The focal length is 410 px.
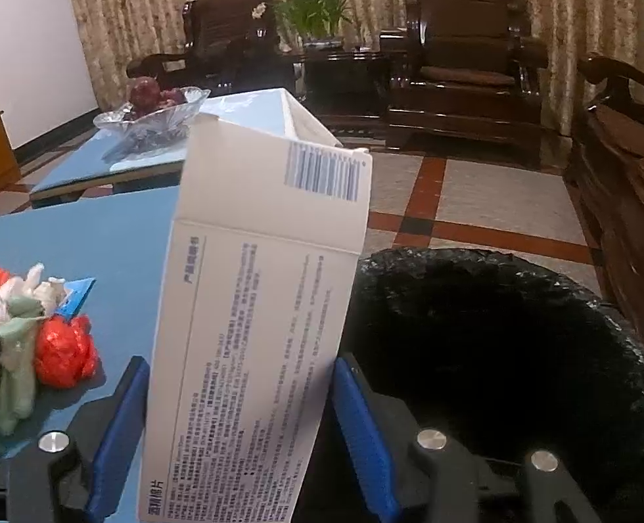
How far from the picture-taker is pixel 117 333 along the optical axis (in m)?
0.327

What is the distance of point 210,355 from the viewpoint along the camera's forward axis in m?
0.099

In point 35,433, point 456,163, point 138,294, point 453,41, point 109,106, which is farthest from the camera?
point 109,106

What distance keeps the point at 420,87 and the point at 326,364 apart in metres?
1.923

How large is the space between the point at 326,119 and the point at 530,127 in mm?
1150

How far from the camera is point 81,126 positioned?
3.326 metres

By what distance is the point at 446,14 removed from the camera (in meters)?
1.987

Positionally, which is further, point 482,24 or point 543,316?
point 482,24

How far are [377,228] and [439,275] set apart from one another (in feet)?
3.523

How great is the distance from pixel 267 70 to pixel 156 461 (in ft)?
8.462

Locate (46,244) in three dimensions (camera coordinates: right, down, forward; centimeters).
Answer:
(-38.5, -2.5, 47.3)

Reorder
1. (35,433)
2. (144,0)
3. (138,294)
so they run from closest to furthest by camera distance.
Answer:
(35,433), (138,294), (144,0)

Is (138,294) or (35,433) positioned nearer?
(35,433)

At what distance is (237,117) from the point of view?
89.2cm

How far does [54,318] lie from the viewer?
0.275 m

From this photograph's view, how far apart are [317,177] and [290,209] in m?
0.011

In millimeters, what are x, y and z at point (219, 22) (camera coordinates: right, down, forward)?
(-650, -1705, 2434)

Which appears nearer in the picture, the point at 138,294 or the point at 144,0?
the point at 138,294

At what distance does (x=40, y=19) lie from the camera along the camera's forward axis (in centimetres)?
255.9

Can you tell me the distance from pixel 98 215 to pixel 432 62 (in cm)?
215.5

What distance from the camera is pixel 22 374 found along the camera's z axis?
0.235 metres

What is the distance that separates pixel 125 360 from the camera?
0.299 m

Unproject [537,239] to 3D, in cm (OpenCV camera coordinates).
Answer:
(76.4, -7.3, 127.0)
